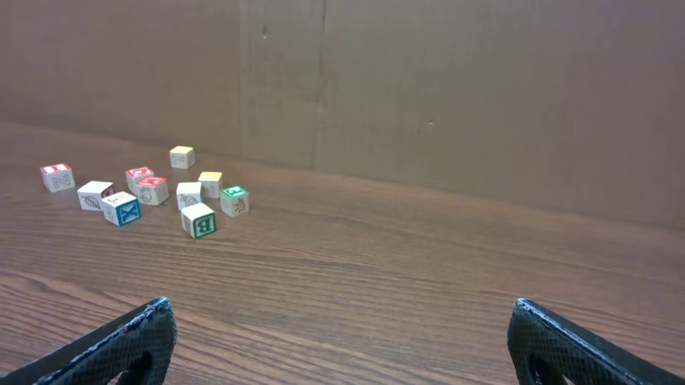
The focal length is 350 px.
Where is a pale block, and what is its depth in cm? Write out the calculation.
Position in the image: (96, 188)
Endpoints: (96, 181), (96, 210)
Span in the image = 210 - 181 = 29 px
Real span ≈ 3.9 cm
Depth = focal length × real span / span in the image = 350 × 3.9 / 29 = 47.1 cm
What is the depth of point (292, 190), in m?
0.567
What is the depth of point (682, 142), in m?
0.503
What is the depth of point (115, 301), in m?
0.327
